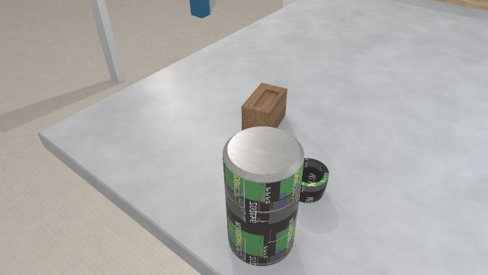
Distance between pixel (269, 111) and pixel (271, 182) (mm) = 202
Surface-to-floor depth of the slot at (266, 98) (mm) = 4
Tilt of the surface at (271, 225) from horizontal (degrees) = 90
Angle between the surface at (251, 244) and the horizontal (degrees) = 90
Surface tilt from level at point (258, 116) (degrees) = 90
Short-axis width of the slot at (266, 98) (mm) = 20
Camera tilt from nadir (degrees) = 50
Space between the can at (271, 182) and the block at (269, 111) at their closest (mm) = 120
